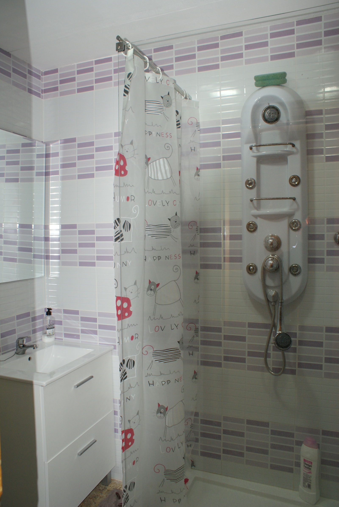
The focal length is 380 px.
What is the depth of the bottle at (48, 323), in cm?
225.2
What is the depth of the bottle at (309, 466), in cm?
177.3
